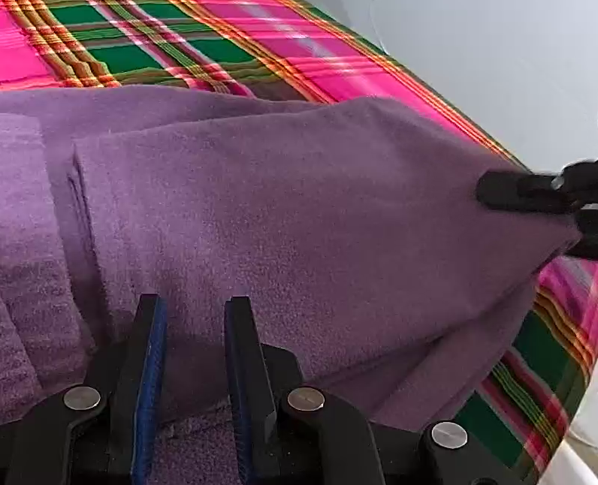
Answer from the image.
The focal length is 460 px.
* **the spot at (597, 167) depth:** 18 cm.
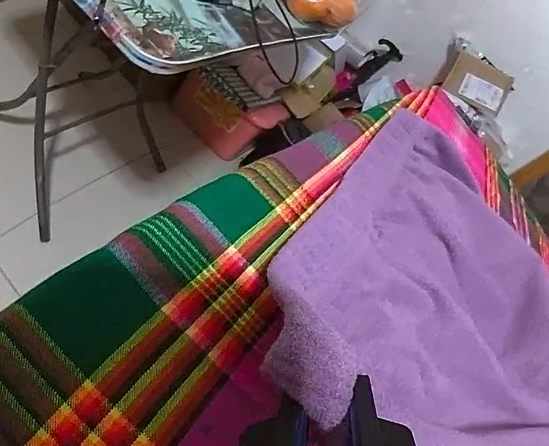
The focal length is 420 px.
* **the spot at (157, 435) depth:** 11 cm.
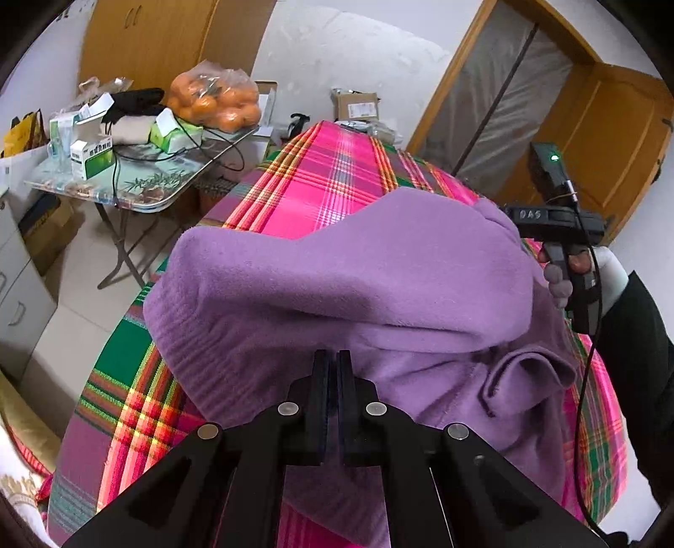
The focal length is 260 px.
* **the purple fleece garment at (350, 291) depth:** 13 cm.
